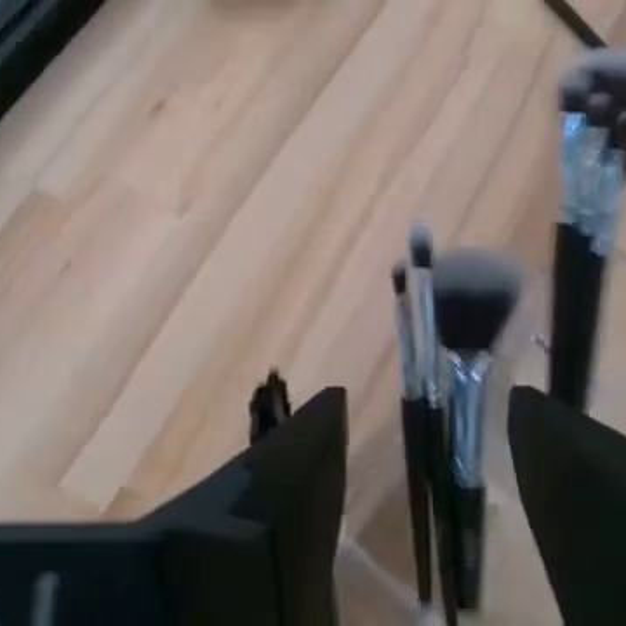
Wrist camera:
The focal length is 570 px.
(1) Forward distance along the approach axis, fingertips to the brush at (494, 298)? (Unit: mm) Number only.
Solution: 41
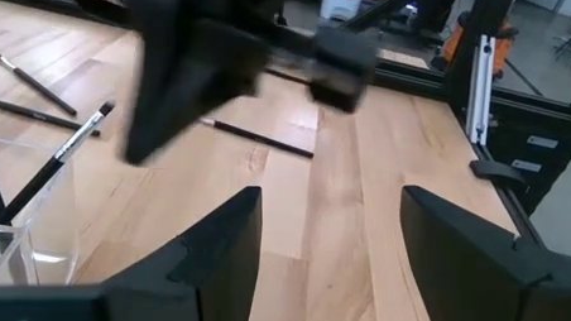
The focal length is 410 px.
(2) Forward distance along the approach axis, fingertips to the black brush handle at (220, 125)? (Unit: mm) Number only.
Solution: 295
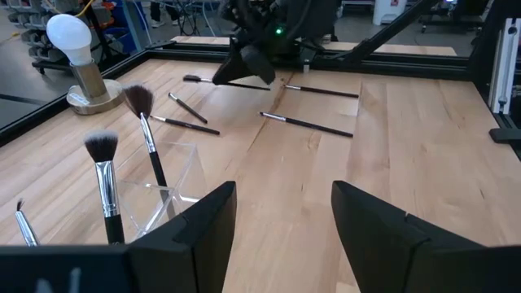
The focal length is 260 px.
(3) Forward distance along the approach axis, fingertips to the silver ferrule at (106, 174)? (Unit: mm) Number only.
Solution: 98
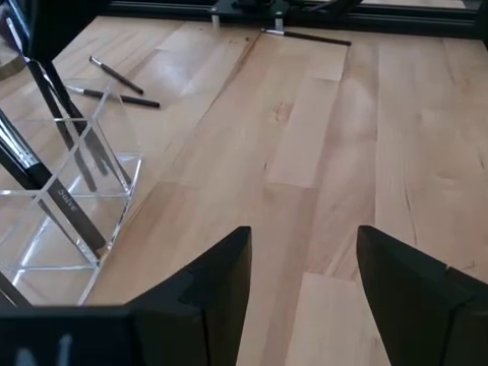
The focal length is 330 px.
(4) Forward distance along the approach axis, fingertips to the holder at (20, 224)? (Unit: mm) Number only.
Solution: 135
